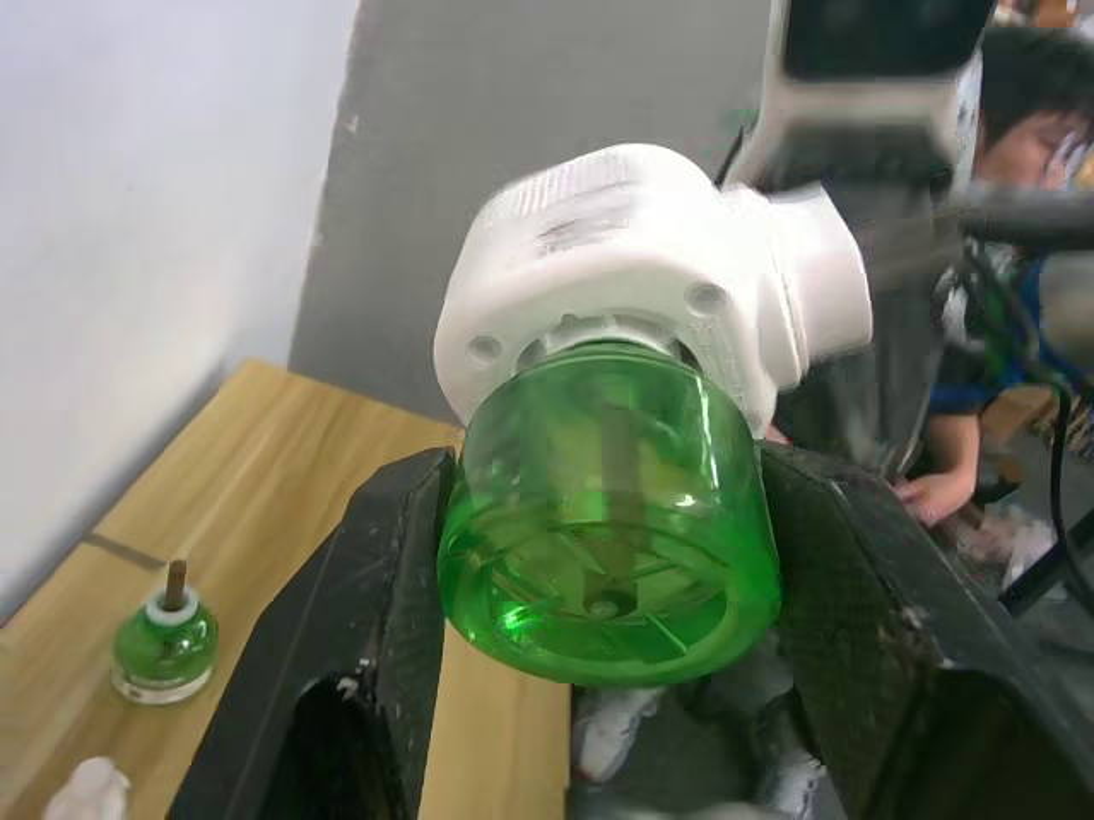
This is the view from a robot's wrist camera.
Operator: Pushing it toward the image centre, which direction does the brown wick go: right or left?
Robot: right
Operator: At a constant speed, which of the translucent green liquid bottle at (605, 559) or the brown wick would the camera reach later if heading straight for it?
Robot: the brown wick
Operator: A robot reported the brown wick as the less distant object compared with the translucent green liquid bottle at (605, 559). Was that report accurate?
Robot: no
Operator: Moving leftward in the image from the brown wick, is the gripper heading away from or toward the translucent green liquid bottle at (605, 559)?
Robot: away from
